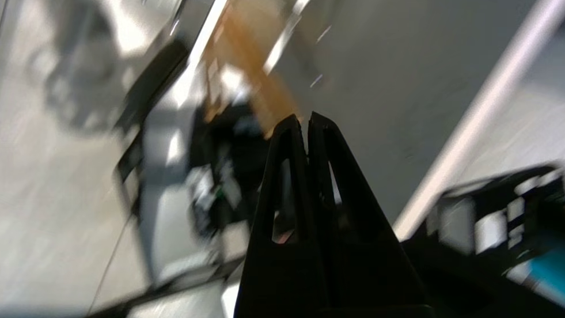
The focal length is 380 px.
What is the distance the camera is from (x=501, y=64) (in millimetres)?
202

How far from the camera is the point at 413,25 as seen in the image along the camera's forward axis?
10.32 inches

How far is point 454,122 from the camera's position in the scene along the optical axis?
0.722ft

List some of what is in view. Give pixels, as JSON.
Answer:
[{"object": "wood strip", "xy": [253, 71]}]

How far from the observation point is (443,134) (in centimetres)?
22.4

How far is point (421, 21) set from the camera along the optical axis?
25.6cm
